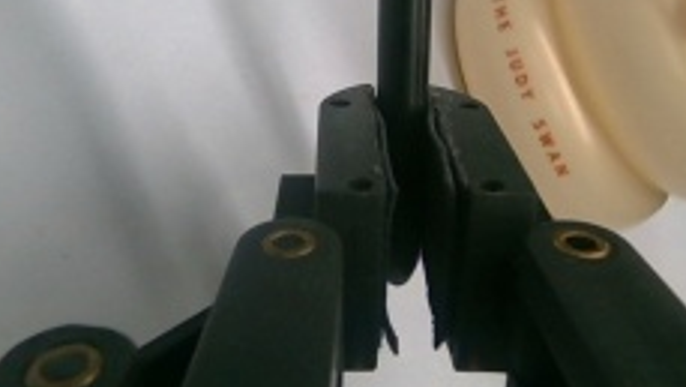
Can you tell how far the spot at pixel (x=558, y=43) is from the camera?
A) 6.9 cm
B) 10.6 cm
C) 25.4 cm
D) 16.4 cm
=> D
Can you tell how far the spot at pixel (x=154, y=82) is from the camera?
A) 16.1 cm
B) 11.0 cm
C) 7.5 cm
D) 5.1 cm
=> B
Can you tell how far the spot at pixel (x=82, y=190) is from the camera?
A) 9.6 cm
B) 15.4 cm
=> A
Can you tell how far the spot at pixel (x=564, y=31) is from the camera?
A) 16.4 cm
B) 26.4 cm
=> A
Can you tell how far the spot at pixel (x=468, y=385) is from the camera?
A) 9.7 cm
B) 15.2 cm
=> B
Can you tell how far the spot at pixel (x=540, y=133) is from the camera?
A) 43.3 cm
B) 16.9 cm
C) 27.1 cm
=> B
Camera-to-spot at pixel (x=193, y=214) range?
A) 7.5 cm
B) 10.9 cm
C) 15.9 cm
D) 23.2 cm
=> B
